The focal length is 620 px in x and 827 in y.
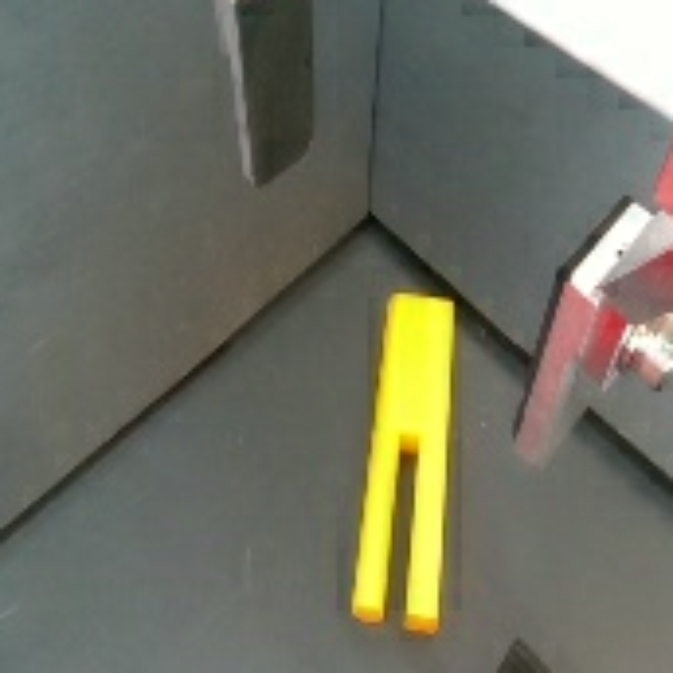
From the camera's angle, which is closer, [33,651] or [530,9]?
[530,9]

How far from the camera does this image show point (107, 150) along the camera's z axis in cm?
33.2

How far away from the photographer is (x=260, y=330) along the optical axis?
37.7cm

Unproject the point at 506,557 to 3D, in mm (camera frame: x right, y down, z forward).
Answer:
(85, 83, 299)

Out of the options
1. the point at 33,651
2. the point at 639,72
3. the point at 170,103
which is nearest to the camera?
the point at 639,72

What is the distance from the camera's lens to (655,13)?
2.66 inches

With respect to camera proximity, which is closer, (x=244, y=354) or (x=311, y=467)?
(x=311, y=467)

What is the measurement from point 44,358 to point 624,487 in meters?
0.306

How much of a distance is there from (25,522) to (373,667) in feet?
0.612

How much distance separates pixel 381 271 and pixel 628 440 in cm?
16.7

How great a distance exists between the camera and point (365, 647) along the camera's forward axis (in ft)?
0.914

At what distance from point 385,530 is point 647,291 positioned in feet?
0.696

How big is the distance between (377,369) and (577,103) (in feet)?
0.523

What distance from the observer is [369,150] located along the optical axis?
1.363ft

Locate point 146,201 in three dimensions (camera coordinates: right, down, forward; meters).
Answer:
(-0.103, -0.055, 0.342)

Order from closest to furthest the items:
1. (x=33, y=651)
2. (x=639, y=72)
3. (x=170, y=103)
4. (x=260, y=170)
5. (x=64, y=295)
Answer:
(x=639, y=72) → (x=260, y=170) → (x=33, y=651) → (x=64, y=295) → (x=170, y=103)

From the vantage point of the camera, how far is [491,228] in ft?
1.208

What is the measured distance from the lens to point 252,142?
0.462 feet

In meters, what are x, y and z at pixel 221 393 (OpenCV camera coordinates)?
(-0.066, 0.025, 0.354)

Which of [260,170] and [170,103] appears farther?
[170,103]

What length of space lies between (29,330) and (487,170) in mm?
263

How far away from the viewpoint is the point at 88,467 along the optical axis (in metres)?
0.331

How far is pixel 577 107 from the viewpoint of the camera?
0.347m
